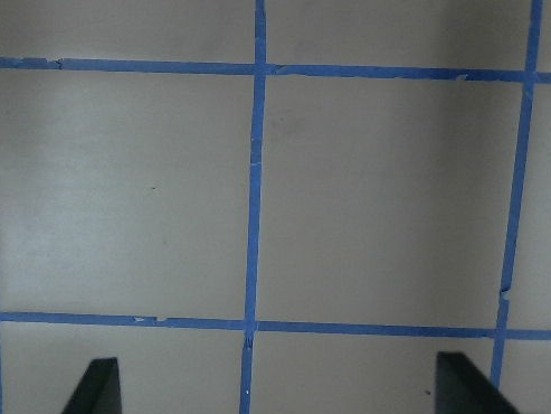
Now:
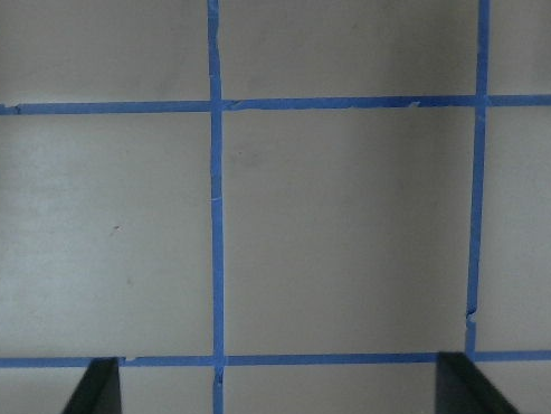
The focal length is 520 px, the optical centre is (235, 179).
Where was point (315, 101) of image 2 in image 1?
[361, 69]
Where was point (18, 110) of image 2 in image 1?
[59, 65]
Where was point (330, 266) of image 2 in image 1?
[365, 237]
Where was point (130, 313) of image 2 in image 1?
[162, 275]
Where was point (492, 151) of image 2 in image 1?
[537, 129]
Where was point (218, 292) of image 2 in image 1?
[252, 258]
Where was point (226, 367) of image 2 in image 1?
[256, 332]
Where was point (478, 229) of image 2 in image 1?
[517, 207]
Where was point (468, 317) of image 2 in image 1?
[502, 294]
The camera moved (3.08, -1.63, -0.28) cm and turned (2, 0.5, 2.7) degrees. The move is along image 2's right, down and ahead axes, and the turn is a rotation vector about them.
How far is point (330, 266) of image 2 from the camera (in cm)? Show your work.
Same point in image 1: (365, 237)
Lens distortion: small
With the camera's turn undone = (365, 237) rotated by (-2, -0.5, -2.7) degrees = (364, 249)
Disparity in x = 364 - 330 = 34 px
Pixels from centre = 364 - 235 = 129 px
Depth = (focal length × move right - pixels from centre × move ahead) / disparity = (520 × 3.08 - 129 × (-0.28)) / 34 = (1601.6 - (-36.12)) / 34 = 1637.72 / 34 = 48.2 cm
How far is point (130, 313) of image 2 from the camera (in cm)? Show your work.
Same point in image 1: (162, 275)
Lens distortion: small
With the camera's turn undone = (162, 275) rotated by (-2, -0.5, -2.7) degrees = (162, 298)
Disparity in x = 162 - 130 = 32 px
Pixels from centre = 162 - 235 = -73 px
Depth = (focal length × move right - pixels from centre × move ahead) / disparity = (520 × 3.08 - (-73) × (-0.28)) / 32 = (1601.6 - 20.44) / 32 = 1581.16 / 32 = 49.4 cm
